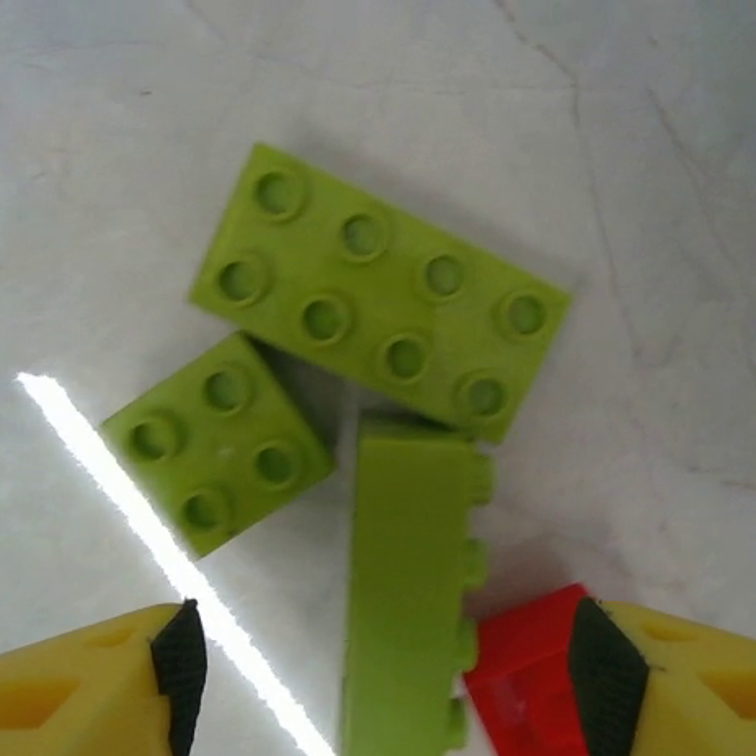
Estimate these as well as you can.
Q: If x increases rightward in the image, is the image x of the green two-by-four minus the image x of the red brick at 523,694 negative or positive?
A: negative
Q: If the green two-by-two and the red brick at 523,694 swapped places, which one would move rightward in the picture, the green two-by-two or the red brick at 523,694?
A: the green two-by-two
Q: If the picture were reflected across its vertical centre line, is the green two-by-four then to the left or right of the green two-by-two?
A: left
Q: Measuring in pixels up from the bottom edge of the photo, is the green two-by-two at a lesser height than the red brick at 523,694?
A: no
